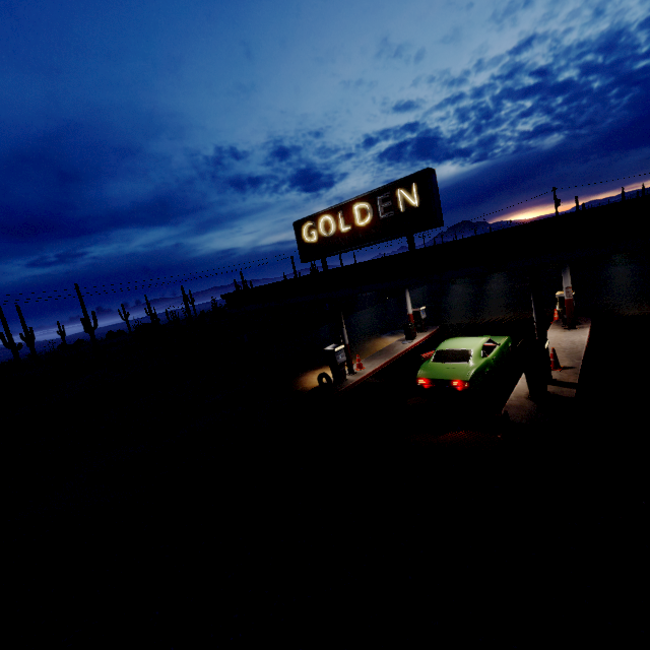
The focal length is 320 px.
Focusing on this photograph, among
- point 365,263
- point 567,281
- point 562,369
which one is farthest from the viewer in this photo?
point 567,281

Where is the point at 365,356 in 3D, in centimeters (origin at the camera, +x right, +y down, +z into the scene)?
(217, 173, 1756)

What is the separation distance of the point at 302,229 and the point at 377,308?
2189cm

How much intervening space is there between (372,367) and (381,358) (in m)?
1.35

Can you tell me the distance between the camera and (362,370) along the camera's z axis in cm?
1477

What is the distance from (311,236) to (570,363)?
9.78 meters

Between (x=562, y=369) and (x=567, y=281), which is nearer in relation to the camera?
(x=562, y=369)

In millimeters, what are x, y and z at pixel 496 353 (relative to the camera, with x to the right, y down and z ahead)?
(5817, 984, 11047)

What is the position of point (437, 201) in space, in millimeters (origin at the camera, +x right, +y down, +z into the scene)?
(3075, -3382, 8906)

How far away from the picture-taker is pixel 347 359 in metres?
14.3

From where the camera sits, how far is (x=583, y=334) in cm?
1323

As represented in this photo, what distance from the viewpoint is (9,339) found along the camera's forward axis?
150 feet

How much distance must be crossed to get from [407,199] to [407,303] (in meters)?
10.1

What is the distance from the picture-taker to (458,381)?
960 cm

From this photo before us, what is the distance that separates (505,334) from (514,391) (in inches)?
301

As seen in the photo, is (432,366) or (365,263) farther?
(432,366)

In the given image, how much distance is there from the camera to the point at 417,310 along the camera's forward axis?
63.0 ft

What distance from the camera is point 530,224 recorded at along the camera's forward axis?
5.75 m

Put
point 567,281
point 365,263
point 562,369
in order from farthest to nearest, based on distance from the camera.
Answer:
point 567,281
point 562,369
point 365,263

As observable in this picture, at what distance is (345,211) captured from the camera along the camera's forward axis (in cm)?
1065

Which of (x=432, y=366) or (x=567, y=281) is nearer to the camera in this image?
(x=432, y=366)

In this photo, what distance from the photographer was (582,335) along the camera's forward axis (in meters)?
13.1

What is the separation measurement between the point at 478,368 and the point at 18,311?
2896 inches
